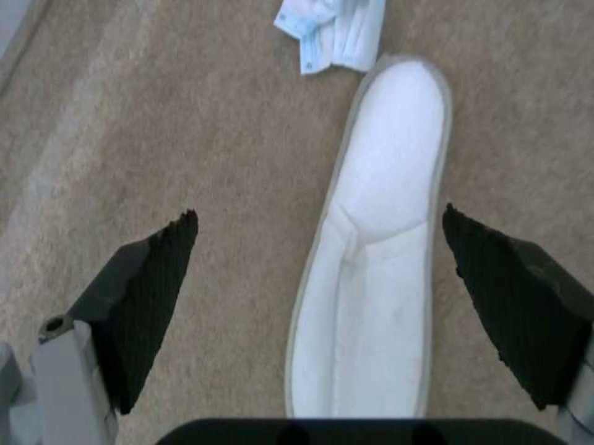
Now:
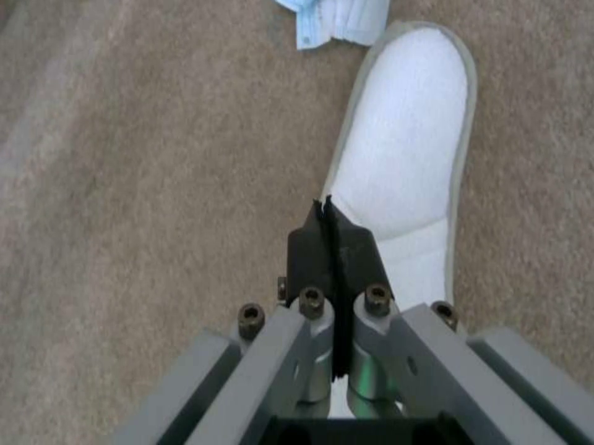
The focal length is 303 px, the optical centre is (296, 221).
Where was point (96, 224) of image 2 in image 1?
[129, 229]
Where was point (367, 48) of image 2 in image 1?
[362, 75]
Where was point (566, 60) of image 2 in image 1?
[525, 87]
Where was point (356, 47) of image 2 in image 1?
[352, 72]
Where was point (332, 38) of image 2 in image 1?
[331, 64]
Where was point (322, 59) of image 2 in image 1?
[322, 82]
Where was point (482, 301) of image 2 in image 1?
[455, 288]
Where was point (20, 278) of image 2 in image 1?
[64, 276]
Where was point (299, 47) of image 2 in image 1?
[302, 72]
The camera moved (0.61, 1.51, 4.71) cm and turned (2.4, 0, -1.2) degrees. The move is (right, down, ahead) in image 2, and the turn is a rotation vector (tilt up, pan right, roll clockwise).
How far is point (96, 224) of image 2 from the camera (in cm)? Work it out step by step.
In image 1: (129, 229)
Lens distortion: small
Without the rotation = (129, 229) rotated by (-2.4, 0, 1.2) degrees = (128, 238)
Parallax in x = 128 − 96 = 32 px
Pixels from centre = 128 − 296 = -168 px
Depth = (focal length × move right − pixels from centre × move ahead) ÷ parallax = (303 × 0.61 − (-168) × 4.71) ÷ 32 = (184.83 − (-791.28)) ÷ 32 = 976.11 ÷ 32 = 30.5 cm
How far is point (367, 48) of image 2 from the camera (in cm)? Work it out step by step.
In image 1: (362, 75)
Lens distortion: small, but non-square pixels can throw off triangulation
Depth by eye ≈ 26.2 cm
